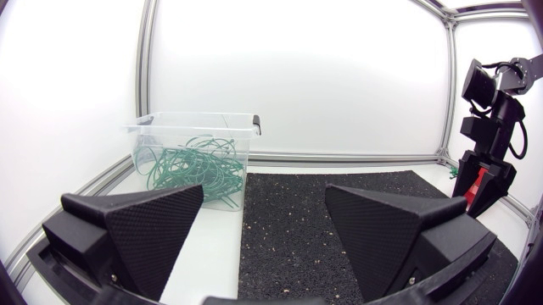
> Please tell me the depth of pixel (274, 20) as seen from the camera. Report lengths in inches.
20.8 inches
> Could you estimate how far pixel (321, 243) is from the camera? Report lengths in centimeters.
27.2 centimeters
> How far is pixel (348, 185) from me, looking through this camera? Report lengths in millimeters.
471 millimeters
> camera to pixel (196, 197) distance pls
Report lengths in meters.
0.084 meters
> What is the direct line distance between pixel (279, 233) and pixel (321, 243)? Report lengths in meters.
0.073 meters
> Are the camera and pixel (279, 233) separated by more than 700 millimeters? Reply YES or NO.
NO
